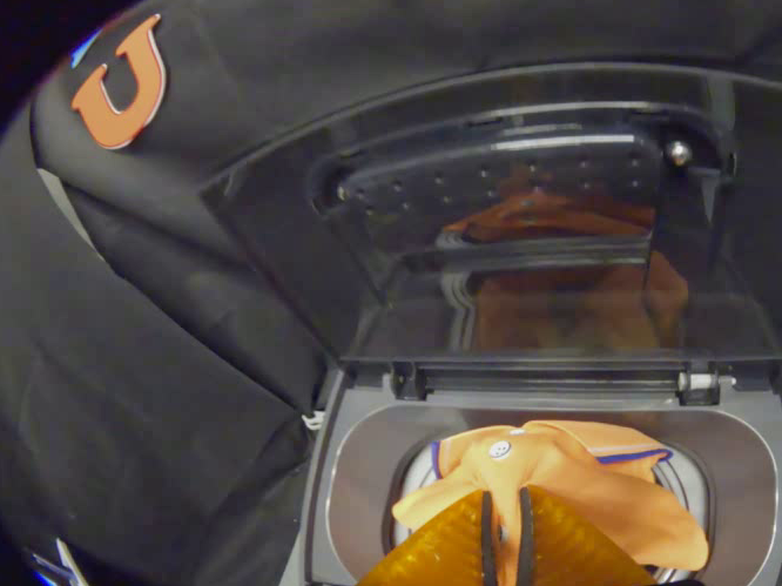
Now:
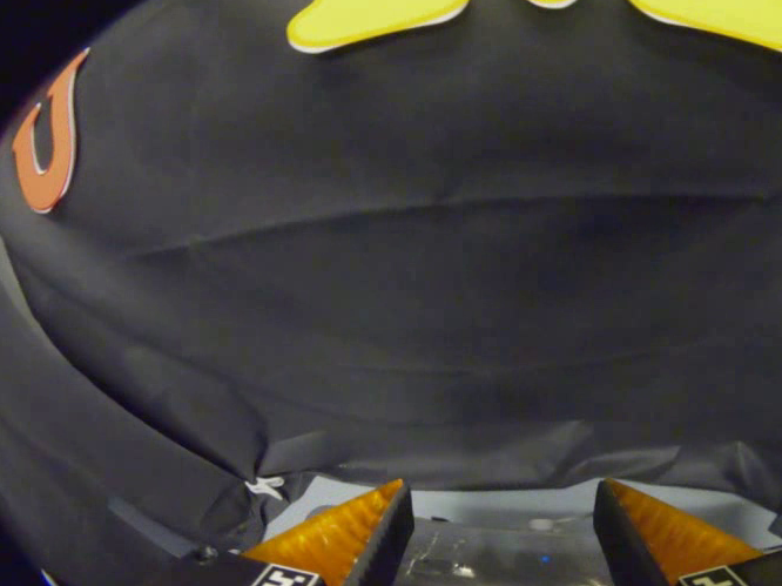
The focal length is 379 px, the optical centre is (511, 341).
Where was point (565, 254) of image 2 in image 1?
hidden
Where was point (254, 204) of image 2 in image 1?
[339, 90]
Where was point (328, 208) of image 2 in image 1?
[401, 84]
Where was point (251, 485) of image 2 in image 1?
[308, 419]
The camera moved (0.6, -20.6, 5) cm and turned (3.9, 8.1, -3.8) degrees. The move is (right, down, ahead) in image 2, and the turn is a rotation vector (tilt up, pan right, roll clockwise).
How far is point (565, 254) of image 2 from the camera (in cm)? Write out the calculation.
Match in image 1: hidden, so can't triangulate
Depth ≈ 34.6 cm
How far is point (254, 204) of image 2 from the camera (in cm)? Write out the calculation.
Match in image 1: (339, 90)
Lens distortion: too large to triangulate
Depth ≈ 27.1 cm
